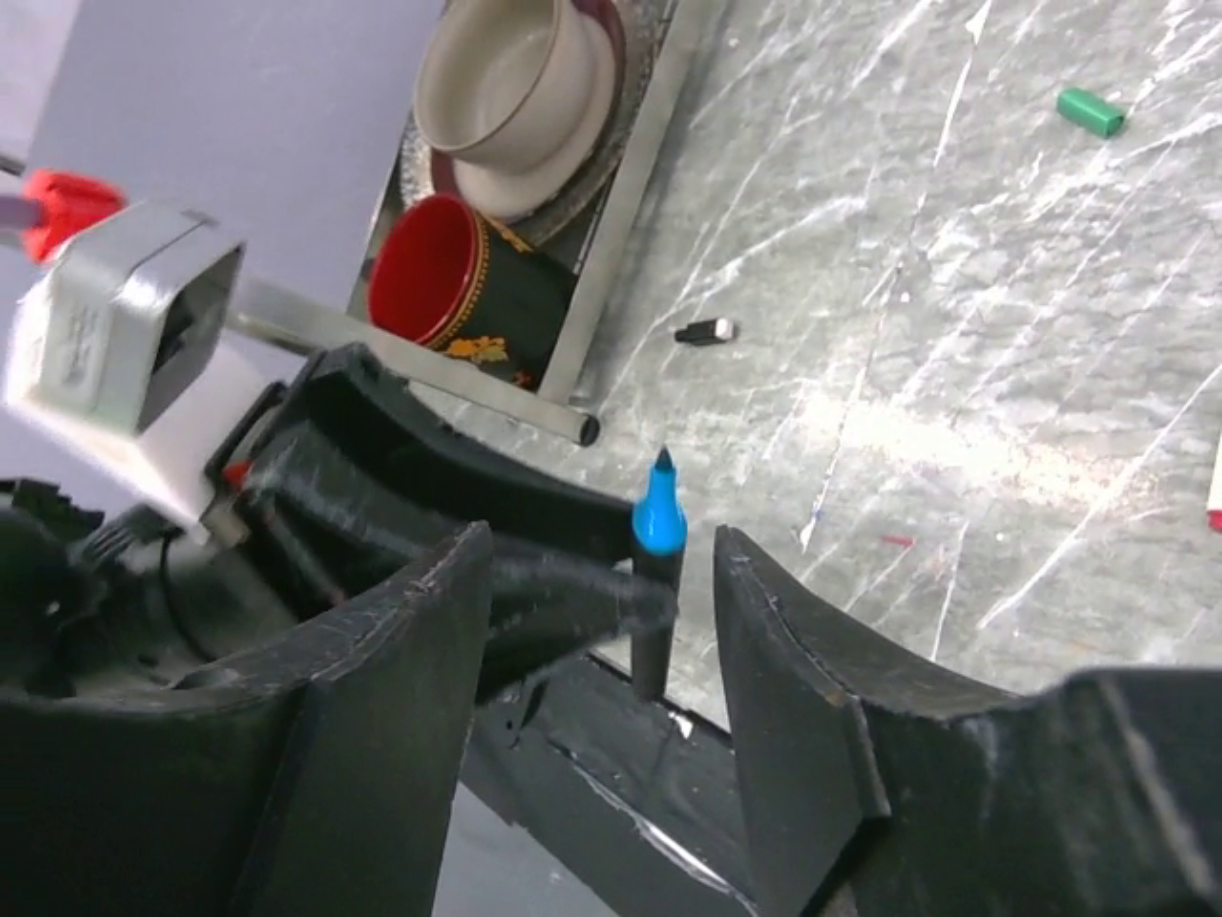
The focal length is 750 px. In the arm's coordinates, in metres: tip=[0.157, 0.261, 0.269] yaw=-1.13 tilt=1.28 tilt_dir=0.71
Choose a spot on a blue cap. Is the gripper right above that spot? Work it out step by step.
Blue cap: pixel (659, 526)
Going straight down, the gripper lands at: (1005, 629)
Error right in the image ≈ -0.034 m
Error up in the image ≈ 0.018 m
Image right, in the arm's axes = (cos(yaw), sin(yaw)) = (cos(-1.13), sin(-1.13)) = (0.427, -0.904)
Image up, in the arm's axes = (-sin(yaw), cos(yaw)) = (0.904, 0.427)
Move = error right × image right + error up × image up = -0.034 × (0.427, -0.904) + 0.018 × (0.904, 0.427) = (0.002, 0.038) m
Target = tip + move = (0.157, 0.261) + (0.002, 0.038) = (0.159, 0.299) m
Length of the move = √(0.002² + 0.038²) = 0.038 m
Lined up (within 0.02 m)? 0.038 ≥ 0.02, so no
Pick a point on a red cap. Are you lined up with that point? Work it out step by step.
Red cap: pixel (79, 201)
Going straight down, the gripper lands at: (1005, 629)
Error right in the image ≈ -0.095 m
Error up in the image ≈ 0.082 m
Image right, in the arm's axes = (cos(yaw), sin(yaw)) = (cos(-1.13), sin(-1.13)) = (0.427, -0.904)
Image up, in the arm's axes = (-sin(yaw), cos(yaw)) = (0.904, 0.427)
Move = error right × image right + error up × image up = -0.095 × (0.427, -0.904) + 0.082 × (0.904, 0.427) = (0.034, 0.121) m
Target = tip + move = (0.157, 0.261) + (0.034, 0.121) = (0.191, 0.382) m
Length of the move = √(0.034² + 0.121²) = 0.126 m
Lined up (within 0.02 m)? 0.126 ≥ 0.02, so no
